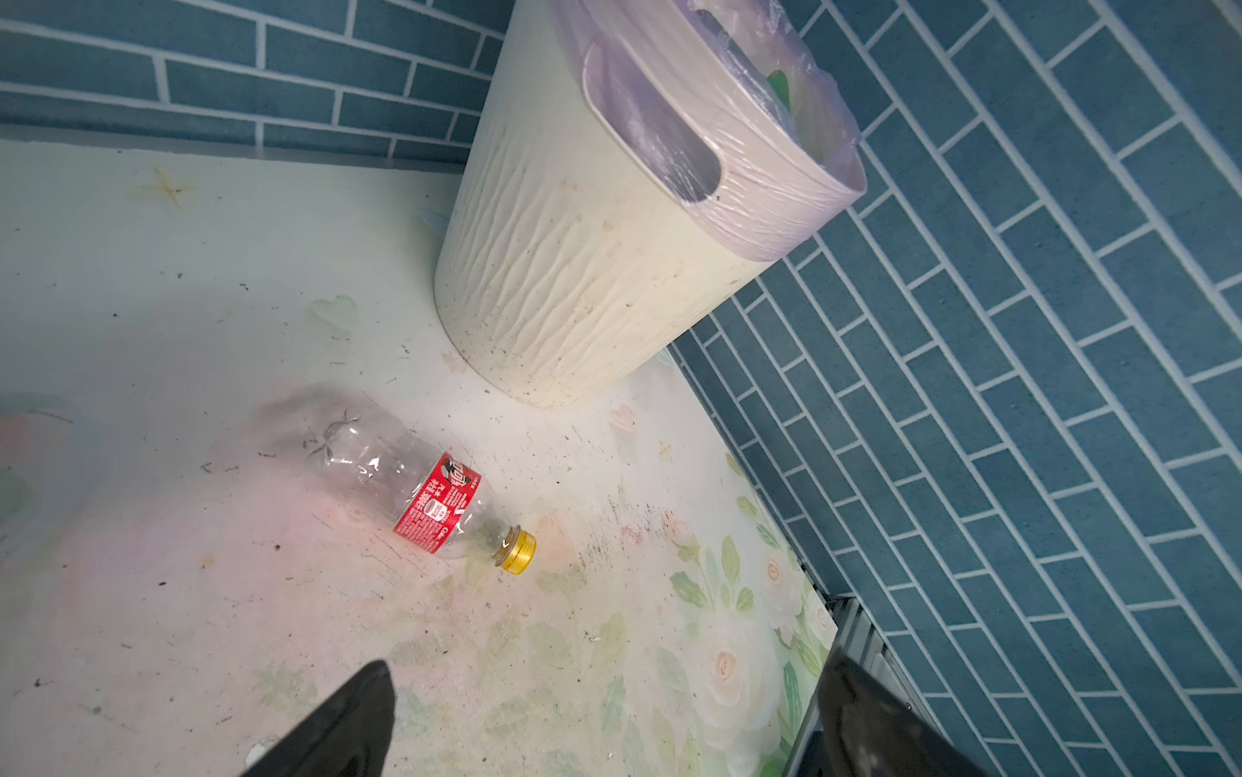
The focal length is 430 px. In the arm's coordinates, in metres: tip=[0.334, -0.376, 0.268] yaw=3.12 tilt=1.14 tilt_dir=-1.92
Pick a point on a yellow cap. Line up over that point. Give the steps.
Yellow cap: at (519, 540)
Spot straight below the gripper: (363, 714)
Gap right in the picture ≈ 0.072 m
Gap up in the picture ≈ 0.103 m
Picture right, in the arm's axes = (cos(yaw), sin(yaw)) = (cos(3.12), sin(3.12)) = (-1.000, 0.022)
Picture up, in the arm's axes = (-sin(yaw), cos(yaw)) = (-0.022, -1.000)
Move = gap right × picture right + gap up × picture up = 0.072 × (-1.000, 0.022) + 0.103 × (-0.022, -1.000) = (-0.074, -0.101) m
Goal = tip + move = (0.334, -0.376) + (-0.074, -0.101) = (0.260, -0.477) m
Distance to move = √((-0.074)² + (-0.101)²) = 0.125 m
Already lined up (within 0.02 m)? 0.125 ≥ 0.02, so no
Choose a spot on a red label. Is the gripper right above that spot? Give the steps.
Red label: at (442, 500)
Spot straight below the gripper: (363, 714)
Gap right in the picture ≈ 0.007 m
Gap up in the picture ≈ 0.111 m
Picture right, in the arm's axes = (cos(yaw), sin(yaw)) = (cos(3.12), sin(3.12)) = (-1.000, 0.022)
Picture up, in the arm's axes = (-sin(yaw), cos(yaw)) = (-0.022, -1.000)
Move = gap right × picture right + gap up × picture up = 0.007 × (-1.000, 0.022) + 0.111 × (-0.022, -1.000) = (-0.009, -0.111) m
Goal = tip + move = (0.334, -0.376) + (-0.009, -0.111) = (0.325, -0.487) m
Distance to move = √((-0.009)² + (-0.111)²) = 0.111 m
Lined up (within 0.02 m)? 0.111 ≥ 0.02, so no
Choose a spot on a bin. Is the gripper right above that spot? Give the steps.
Bin: at (666, 149)
Spot straight below the gripper: (363, 714)
Gap right in the picture ≈ 0.038 m
Gap up in the picture ≈ 0.234 m
Picture right, in the arm's axes = (cos(yaw), sin(yaw)) = (cos(3.12), sin(3.12)) = (-1.000, 0.022)
Picture up, in the arm's axes = (-sin(yaw), cos(yaw)) = (-0.022, -1.000)
Move = gap right × picture right + gap up × picture up = 0.038 × (-1.000, 0.022) + 0.234 × (-0.022, -1.000) = (-0.043, -0.233) m
Goal = tip + move = (0.334, -0.376) + (-0.043, -0.233) = (0.291, -0.609) m
Distance to move = √((-0.043)² + (-0.233)²) = 0.237 m
Lined up (within 0.02 m)? 0.237 ≥ 0.02, so no
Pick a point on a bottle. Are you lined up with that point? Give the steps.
Bottle: at (381, 467)
Spot straight below the gripper: (363, 714)
Gap right in the picture ≈ -0.028 m, after correcting for the viewing angle (in raw pixels, the point is right of the landing spot)
Gap up in the picture ≈ 0.150 m
Picture right, in the arm's axes = (cos(yaw), sin(yaw)) = (cos(3.12), sin(3.12)) = (-1.000, 0.022)
Picture up, in the arm's axes = (-sin(yaw), cos(yaw)) = (-0.022, -1.000)
Move = gap right × picture right + gap up × picture up = -0.028 × (-1.000, 0.022) + 0.150 × (-0.022, -1.000) = (0.025, -0.151) m
Goal = tip + move = (0.334, -0.376) + (0.025, -0.151) = (0.359, -0.527) m
Distance to move = √(0.025² + (-0.151)²) = 0.153 m
Lined up (within 0.02 m)? 0.153 ≥ 0.02, so no
